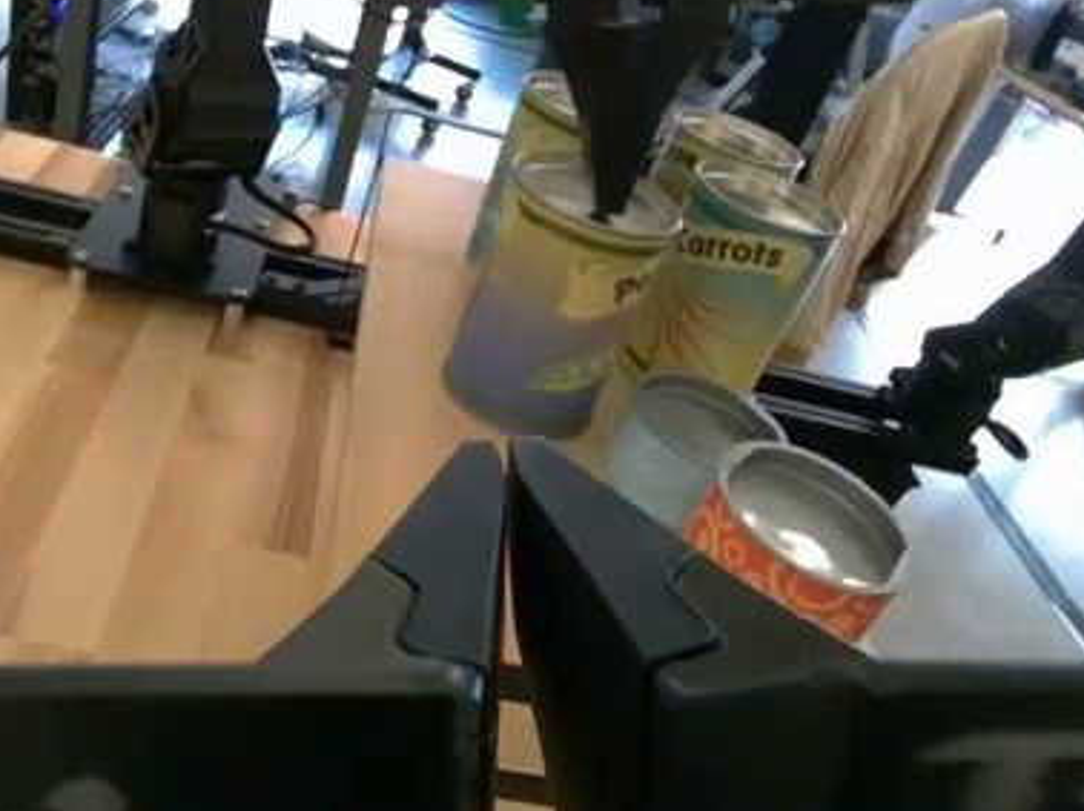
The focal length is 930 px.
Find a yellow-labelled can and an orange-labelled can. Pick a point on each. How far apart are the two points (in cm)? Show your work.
Yellow-labelled can: pixel (557, 310), depth ≈ 36.1 cm
Orange-labelled can: pixel (795, 545), depth ≈ 28.6 cm
Difference in the image plane ≈ 9.6 cm
Depth difference = 36.1 − 28.6 = 7.5 cm
Total distance = √(difference in the image plane² + depth difference²) = √(9.6² + 7.5²) = 12.2 cm
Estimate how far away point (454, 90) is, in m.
3.397
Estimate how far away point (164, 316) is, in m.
0.631
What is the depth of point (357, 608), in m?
0.067
